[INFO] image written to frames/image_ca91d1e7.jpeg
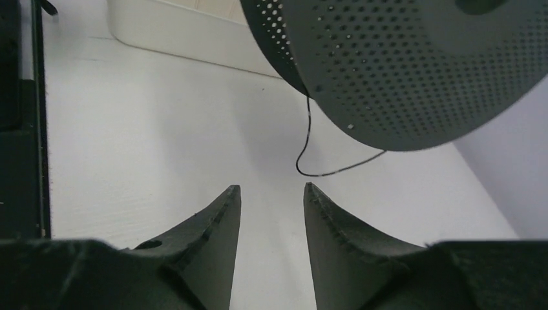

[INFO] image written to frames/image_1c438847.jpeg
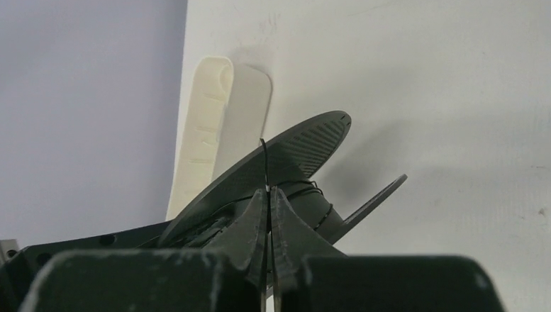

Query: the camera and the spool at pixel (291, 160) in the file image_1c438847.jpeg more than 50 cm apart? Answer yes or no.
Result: no
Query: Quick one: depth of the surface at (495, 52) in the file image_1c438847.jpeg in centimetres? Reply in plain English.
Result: It's roughly 27.4 cm from the lens.
